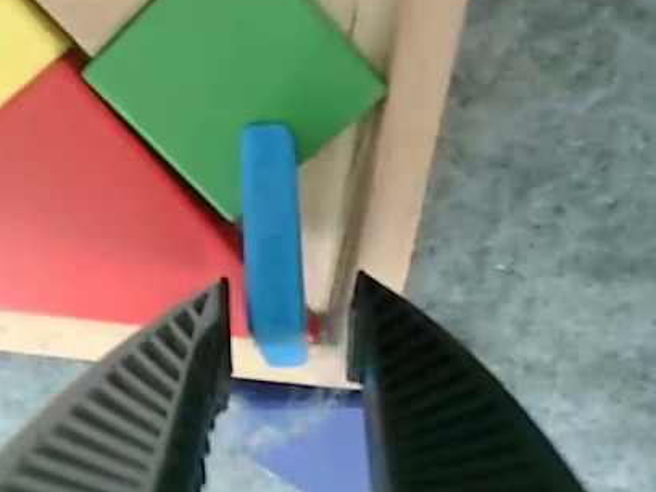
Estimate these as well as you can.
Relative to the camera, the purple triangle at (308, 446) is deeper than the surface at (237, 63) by five centimetres.
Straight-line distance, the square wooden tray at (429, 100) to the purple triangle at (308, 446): eight centimetres.
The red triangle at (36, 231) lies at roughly twelve centimetres from the camera.
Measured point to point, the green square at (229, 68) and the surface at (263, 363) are six centimetres apart.
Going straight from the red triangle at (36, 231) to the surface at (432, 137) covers seven centimetres.
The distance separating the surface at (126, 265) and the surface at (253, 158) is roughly three centimetres.
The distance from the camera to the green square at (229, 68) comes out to eleven centimetres.
